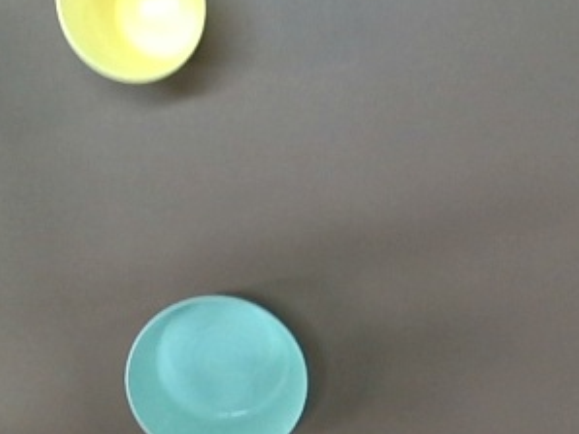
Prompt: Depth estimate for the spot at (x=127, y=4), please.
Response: about 48.0 centimeters

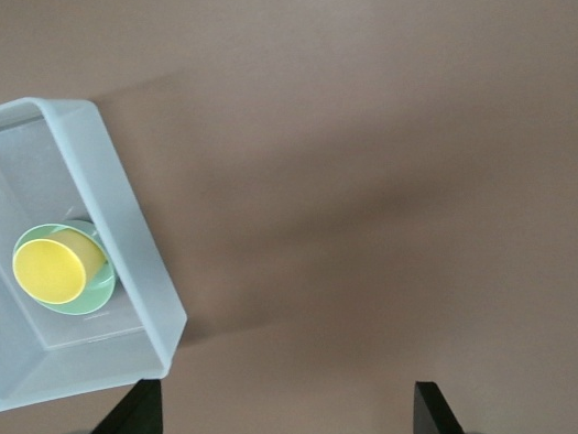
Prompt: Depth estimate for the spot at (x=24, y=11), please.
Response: about 46.1 centimeters

